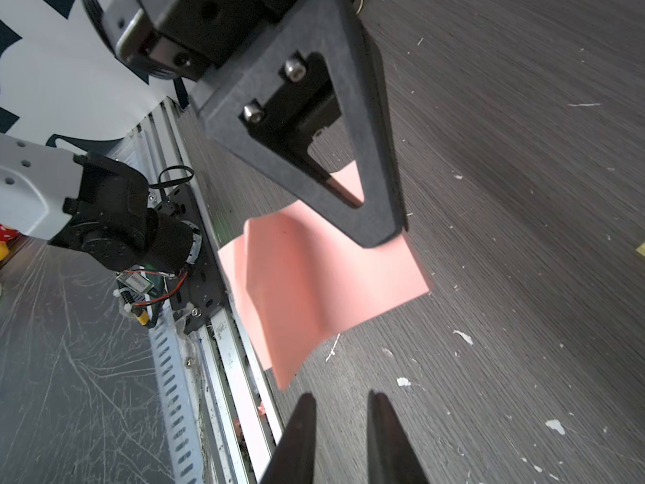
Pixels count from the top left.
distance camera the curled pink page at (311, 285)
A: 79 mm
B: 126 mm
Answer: B
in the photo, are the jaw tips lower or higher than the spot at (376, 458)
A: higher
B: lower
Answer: A
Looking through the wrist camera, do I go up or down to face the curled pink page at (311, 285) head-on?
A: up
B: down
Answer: A
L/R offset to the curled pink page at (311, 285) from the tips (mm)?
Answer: Left by 15 mm.
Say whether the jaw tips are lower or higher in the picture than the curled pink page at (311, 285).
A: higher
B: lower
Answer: B
